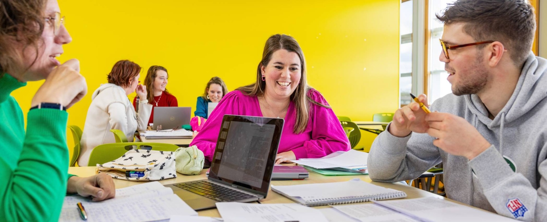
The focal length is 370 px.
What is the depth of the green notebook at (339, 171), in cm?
157.2
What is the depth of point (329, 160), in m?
1.75
